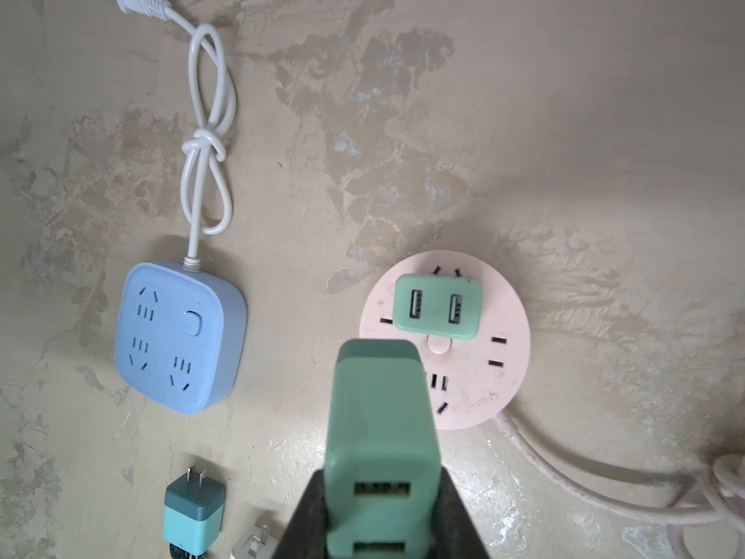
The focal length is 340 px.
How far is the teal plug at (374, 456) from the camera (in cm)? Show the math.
Actual size ~ 2.6 cm
Opposite edges: (326, 456), (439, 456)
Size in pixels = 439 - 326 = 113 px
Distance from the camera = focal length * actual size / size in pixels = 340 * 2.6 / 113 = 7.8 cm
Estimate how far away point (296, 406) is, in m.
0.268
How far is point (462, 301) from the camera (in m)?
0.155
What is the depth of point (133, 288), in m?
0.267
